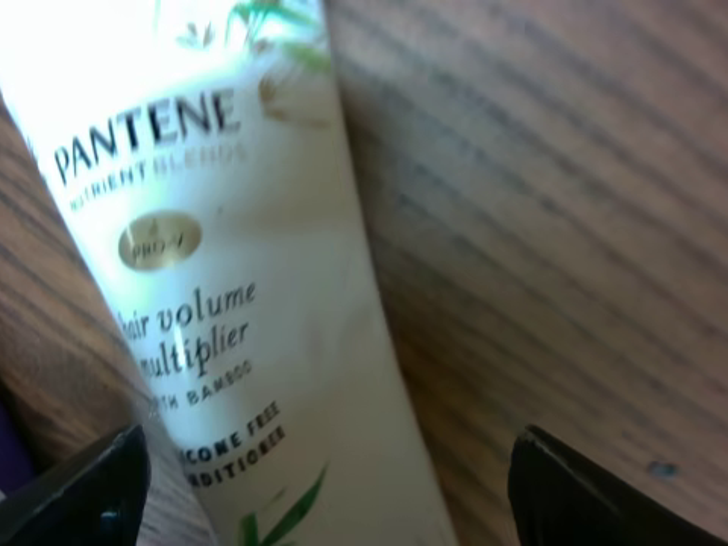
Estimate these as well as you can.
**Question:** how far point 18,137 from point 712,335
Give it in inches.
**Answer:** 6.6 inches.

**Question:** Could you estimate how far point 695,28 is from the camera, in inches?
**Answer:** 4.3 inches.

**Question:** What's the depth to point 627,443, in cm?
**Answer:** 12.8 centimetres.

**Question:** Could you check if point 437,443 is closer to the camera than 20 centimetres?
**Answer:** Yes.

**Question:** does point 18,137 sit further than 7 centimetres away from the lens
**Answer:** Yes.

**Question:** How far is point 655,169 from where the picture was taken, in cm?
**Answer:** 11.4 centimetres.

